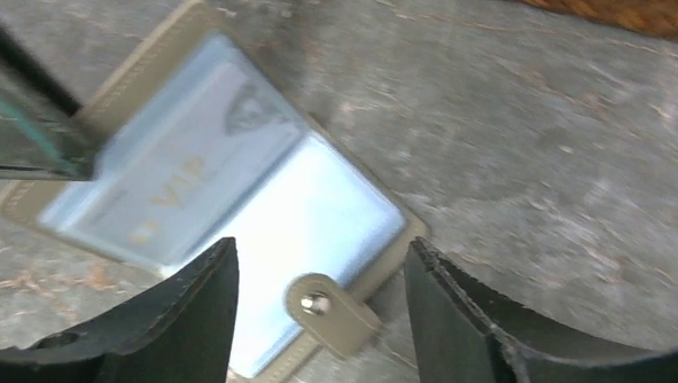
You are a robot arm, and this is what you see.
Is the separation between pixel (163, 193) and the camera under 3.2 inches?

Nope

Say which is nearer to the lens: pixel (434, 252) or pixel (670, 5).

Pixel (434, 252)

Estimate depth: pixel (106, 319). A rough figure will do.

~3 inches

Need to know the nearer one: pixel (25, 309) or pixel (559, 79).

Pixel (559, 79)

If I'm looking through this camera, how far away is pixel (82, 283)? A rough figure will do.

~10 inches

